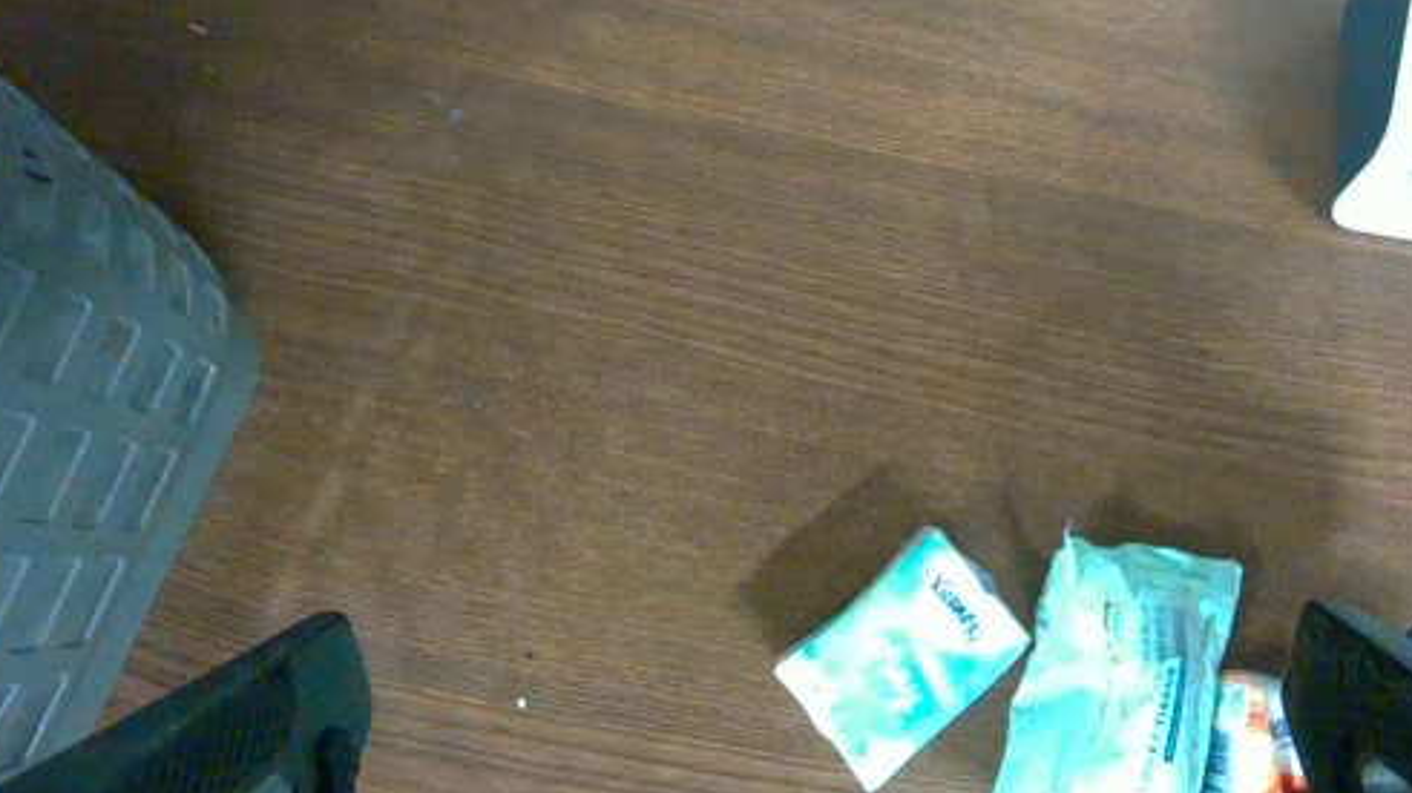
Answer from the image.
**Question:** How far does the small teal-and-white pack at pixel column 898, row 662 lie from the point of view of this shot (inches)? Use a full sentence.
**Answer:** Relative to the camera, the small teal-and-white pack at pixel column 898, row 662 sits at a depth of 12.5 inches.

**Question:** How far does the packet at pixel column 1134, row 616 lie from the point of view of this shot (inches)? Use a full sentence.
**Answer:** Relative to the camera, the packet at pixel column 1134, row 616 sits at a depth of 12.4 inches.

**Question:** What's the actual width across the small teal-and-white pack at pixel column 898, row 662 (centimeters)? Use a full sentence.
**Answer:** The physical width of the small teal-and-white pack at pixel column 898, row 662 comes out to 5.1 centimeters.

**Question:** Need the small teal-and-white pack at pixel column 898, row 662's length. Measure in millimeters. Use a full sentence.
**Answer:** The longest measurement of the small teal-and-white pack at pixel column 898, row 662 is around 77 millimeters.

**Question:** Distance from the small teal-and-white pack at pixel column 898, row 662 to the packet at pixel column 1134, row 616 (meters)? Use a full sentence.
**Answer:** The real-world distance between the packet at pixel column 1134, row 616 and the small teal-and-white pack at pixel column 898, row 662 is approximately 0.081 meters.

